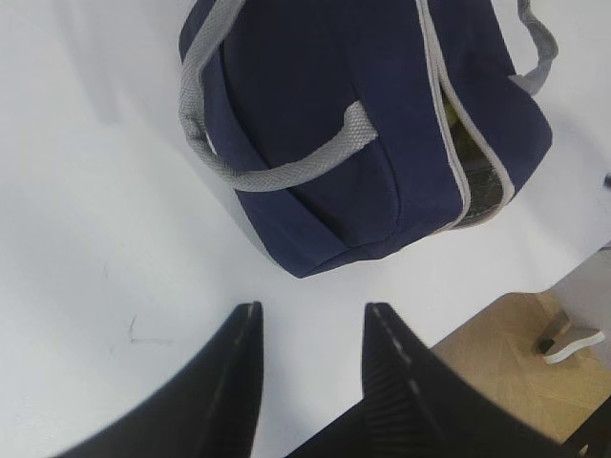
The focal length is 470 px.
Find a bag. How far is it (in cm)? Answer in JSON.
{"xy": [425, 131], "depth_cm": 24.2}
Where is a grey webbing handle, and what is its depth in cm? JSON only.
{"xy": [531, 81], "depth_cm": 33.2}
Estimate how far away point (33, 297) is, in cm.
35.3
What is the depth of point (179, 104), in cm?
28.9
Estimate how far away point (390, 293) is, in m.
0.451
